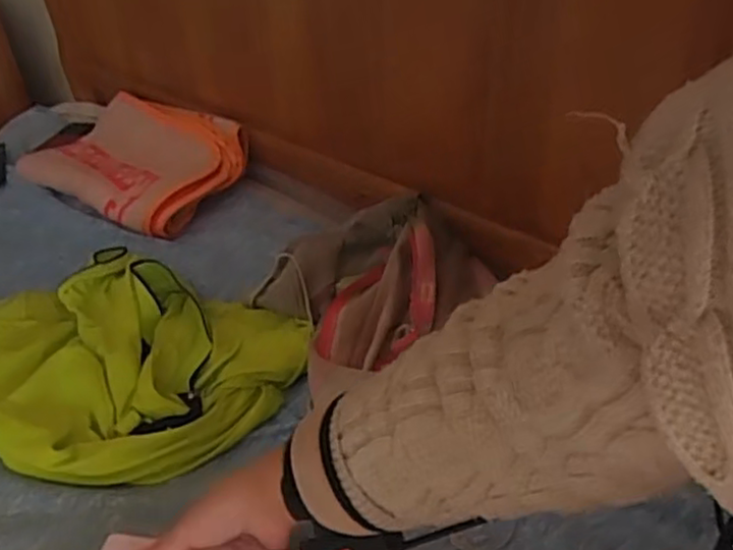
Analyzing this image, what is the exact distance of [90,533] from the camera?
65.3 cm

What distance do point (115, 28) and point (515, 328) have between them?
1.531 meters

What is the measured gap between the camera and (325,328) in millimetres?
776

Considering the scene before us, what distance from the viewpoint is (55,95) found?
2.105 meters

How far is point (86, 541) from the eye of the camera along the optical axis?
64.8cm

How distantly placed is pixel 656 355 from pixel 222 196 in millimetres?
890

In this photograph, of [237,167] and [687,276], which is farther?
[237,167]

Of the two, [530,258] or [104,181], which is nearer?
[530,258]

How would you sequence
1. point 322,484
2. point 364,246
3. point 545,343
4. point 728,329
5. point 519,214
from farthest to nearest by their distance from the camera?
1. point 364,246
2. point 519,214
3. point 322,484
4. point 545,343
5. point 728,329

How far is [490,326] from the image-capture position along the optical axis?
0.348m

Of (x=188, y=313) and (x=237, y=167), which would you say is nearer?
(x=188, y=313)

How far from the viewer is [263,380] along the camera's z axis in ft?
2.545

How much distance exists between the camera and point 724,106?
20.6cm

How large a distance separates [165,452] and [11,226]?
60.2 cm

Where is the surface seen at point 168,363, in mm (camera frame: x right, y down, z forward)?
(-223, 99, 800)

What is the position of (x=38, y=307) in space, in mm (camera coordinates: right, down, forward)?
(-398, 39, 854)

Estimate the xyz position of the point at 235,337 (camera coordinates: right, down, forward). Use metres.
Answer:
(-0.148, 0.071, 0.806)

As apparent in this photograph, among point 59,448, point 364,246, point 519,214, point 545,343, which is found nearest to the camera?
point 545,343

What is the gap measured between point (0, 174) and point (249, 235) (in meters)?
0.552

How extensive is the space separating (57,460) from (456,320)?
0.478 m

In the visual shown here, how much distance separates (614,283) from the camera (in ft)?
0.856

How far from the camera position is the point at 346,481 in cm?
45.0

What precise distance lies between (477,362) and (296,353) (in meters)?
0.468
